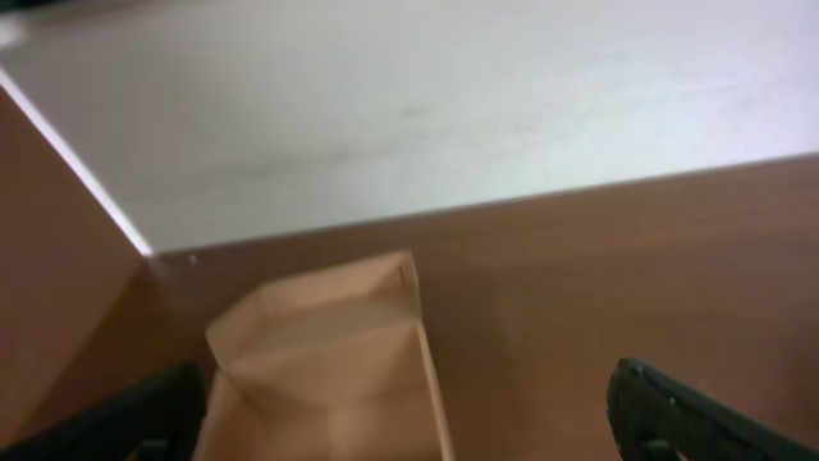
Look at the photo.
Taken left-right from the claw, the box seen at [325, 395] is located 8.8 centimetres left.
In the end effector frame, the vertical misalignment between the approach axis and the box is 26.5 centimetres down.
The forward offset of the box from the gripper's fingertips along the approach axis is 23.7 centimetres.
